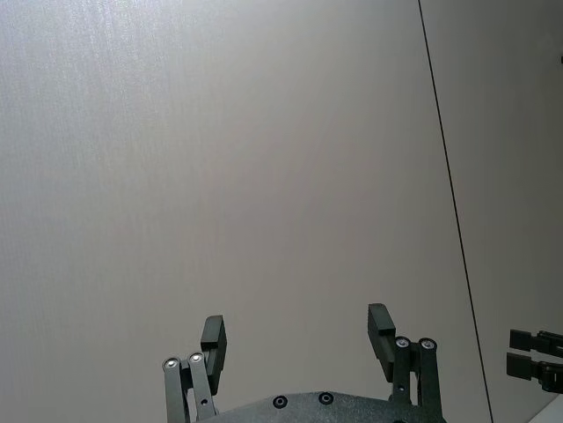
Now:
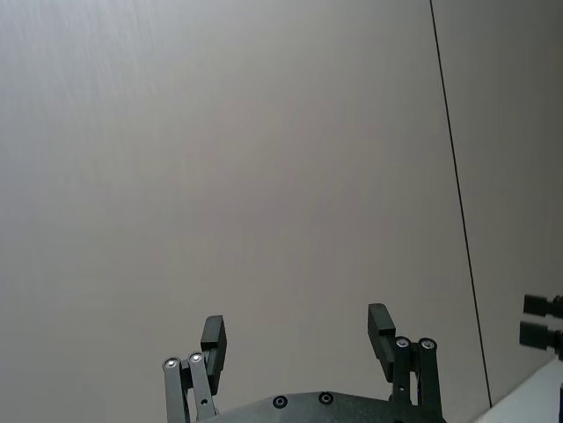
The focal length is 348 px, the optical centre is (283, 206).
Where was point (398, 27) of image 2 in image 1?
[402, 89]
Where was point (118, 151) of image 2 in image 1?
[151, 210]
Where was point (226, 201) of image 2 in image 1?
[247, 254]
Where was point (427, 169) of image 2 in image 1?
[430, 219]
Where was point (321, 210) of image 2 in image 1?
[333, 260]
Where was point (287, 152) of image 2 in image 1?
[302, 207]
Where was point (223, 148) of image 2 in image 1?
[244, 205]
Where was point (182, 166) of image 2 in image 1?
[208, 223]
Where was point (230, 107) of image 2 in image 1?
[252, 166]
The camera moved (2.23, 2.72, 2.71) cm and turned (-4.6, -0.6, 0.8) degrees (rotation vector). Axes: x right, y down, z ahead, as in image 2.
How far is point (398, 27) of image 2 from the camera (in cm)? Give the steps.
Match in image 1: (402, 89)
Lens distortion: small
Corrected for the turn = (402, 89) rotated by (4.6, 0.6, -0.8) degrees = (408, 55)
Parallax in y = 55 − 27 = 28 px
Pixels from centre = 55 − 206 = -151 px
Depth = (focal length × move down − pixels from centre × move ahead) / parallax = (348 × 2.72 − (-151) × 2.71) / 28 = (946.56 − (-409.21)) / 28 = 1355.77 / 28 = 48.4 cm
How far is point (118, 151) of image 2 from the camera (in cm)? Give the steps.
Match in image 1: (151, 210)
Lens distortion: small
Corrected for the turn = (151, 210) rotated by (4.6, 0.6, -0.8) degrees = (155, 184)
Parallax in x = 155 − 118 = 37 px
Pixels from centre = 155 − 283 = -128 px
Depth = (focal length × move right − pixels from centre × move ahead) / parallax = (348 × 2.23 − (-128) × 2.71) / 37 = (776.04 − (-346.88)) / 37 = 1122.92 / 37 = 30.3 cm
